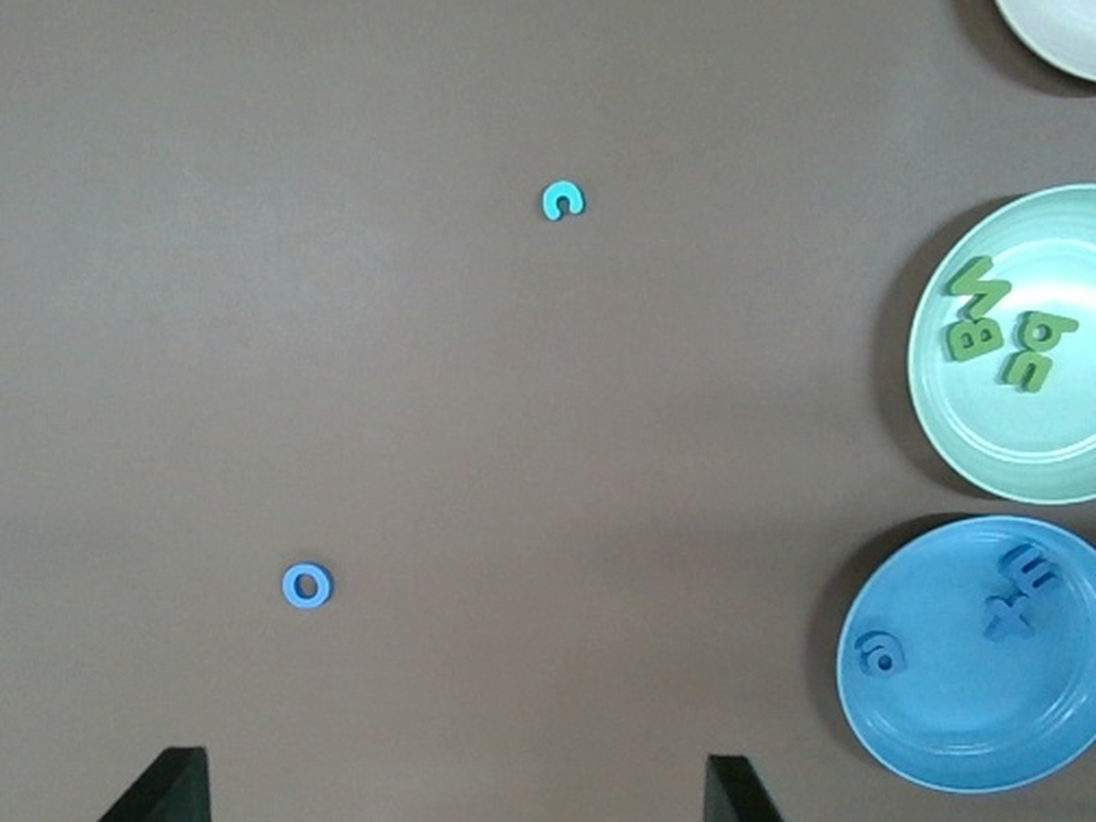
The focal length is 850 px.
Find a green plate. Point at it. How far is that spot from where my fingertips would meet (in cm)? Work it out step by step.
Where the fingertips would meet: at (458, 795), depth ~ 16.4 cm
Green plate: at (1057, 320), depth ~ 53.5 cm
Forward = object depth - fingertip depth = 53.5 - 16.4 = 37.1 cm
Right of the fingertips ~ 36.0 cm
Down from the fingertips ~ -16.2 cm
Straight-line distance = sqrt(forward**2 + right**2 + down**2) = sqrt(37.1**2 + 36.0**2 + (-16.2)**2) = 54.2 cm
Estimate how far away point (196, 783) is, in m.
0.146
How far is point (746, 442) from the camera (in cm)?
56.4
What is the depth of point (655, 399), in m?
0.560
